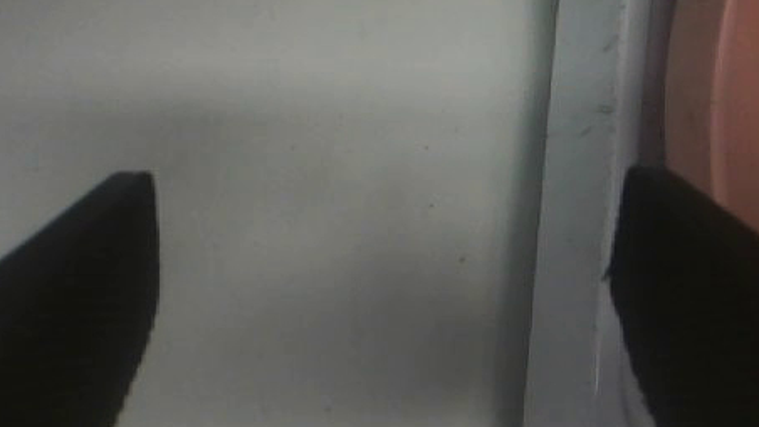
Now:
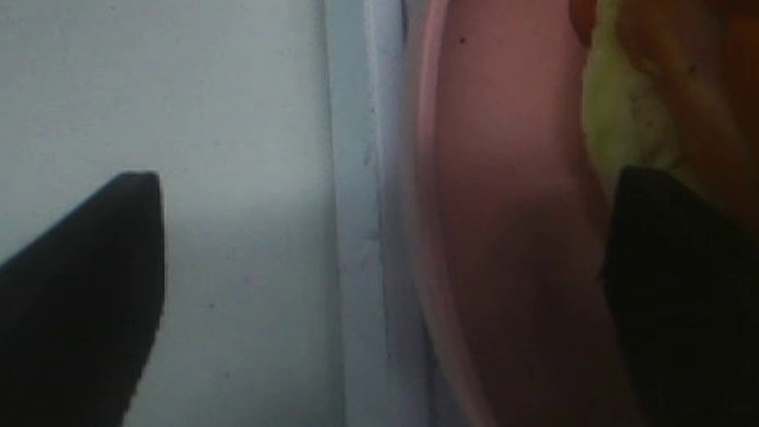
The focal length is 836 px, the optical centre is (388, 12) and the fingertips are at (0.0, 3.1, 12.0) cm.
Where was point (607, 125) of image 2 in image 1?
out of view
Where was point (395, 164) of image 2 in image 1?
[634, 51]
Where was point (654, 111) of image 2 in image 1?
out of view
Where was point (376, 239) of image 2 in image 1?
[608, 113]
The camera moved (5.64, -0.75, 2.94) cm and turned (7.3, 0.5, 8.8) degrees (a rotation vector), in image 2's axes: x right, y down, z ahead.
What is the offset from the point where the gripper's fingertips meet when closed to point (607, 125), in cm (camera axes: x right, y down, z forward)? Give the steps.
In image 1: out of view, so can't triangulate
Depth ≈ 16.8 cm
Right of the camera = (x - centre x) · depth / focal length = (607 - 388) · 16.8 / 836 = 4.4 cm
Down from the camera = (y - centre y) · depth / focal length = (125 - 12) · 16.8 / 836 = 2.3 cm
From the fingertips = (right, down, depth) - fingertips = (4.4, 2.3, 16.8) - (0.0, 3.1, 12.0) = (4.4, -0.8, 4.8) cm
If I closed now, would that point be between the fingertips? no
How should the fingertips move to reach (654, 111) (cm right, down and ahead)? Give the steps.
In image 1: out of view, so can't triangulate
Depth ≈ 16.7 cm
Right of the camera = (x - centre x) · depth / focal length = (654 - 388) · 16.7 / 836 = 5.3 cm
Down from the camera = (y - centre y) · depth / focal length = (111 - 12) · 16.7 / 836 = 2.0 cm
From the fingertips = (right, down, depth) - fingertips = (5.3, 2.0, 16.7) - (0.0, 3.1, 12.0) = (5.3, -1.1, 4.7) cm
If I closed now, would that point be between the fingertips? no
